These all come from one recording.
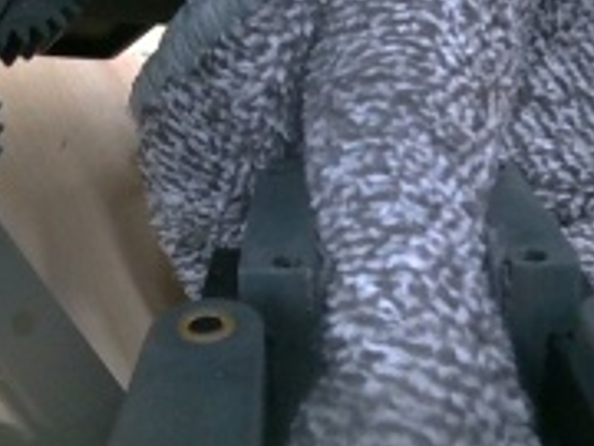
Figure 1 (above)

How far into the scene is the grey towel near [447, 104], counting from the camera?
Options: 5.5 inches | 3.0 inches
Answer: 3.0 inches
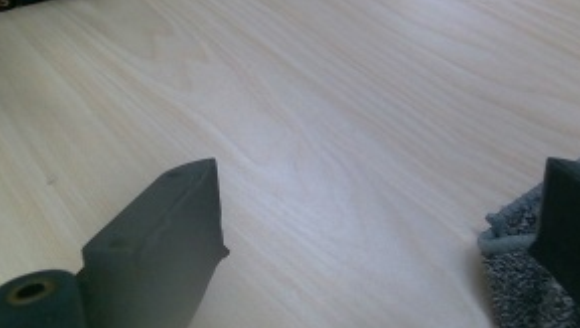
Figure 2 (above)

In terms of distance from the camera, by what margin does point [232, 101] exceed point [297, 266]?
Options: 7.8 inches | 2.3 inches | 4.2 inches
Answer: 2.3 inches
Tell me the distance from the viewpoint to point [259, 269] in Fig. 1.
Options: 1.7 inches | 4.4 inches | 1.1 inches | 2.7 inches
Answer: 2.7 inches
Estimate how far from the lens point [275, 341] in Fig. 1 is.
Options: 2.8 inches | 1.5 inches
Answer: 2.8 inches
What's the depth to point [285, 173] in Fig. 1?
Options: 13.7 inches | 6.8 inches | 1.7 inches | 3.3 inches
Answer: 3.3 inches
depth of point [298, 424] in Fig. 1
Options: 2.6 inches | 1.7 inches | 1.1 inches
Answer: 2.6 inches
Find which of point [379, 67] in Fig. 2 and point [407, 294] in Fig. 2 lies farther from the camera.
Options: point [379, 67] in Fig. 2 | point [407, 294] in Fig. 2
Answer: point [379, 67] in Fig. 2
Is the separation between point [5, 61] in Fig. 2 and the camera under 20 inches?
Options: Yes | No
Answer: Yes
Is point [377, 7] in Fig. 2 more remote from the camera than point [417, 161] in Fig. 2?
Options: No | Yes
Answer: Yes
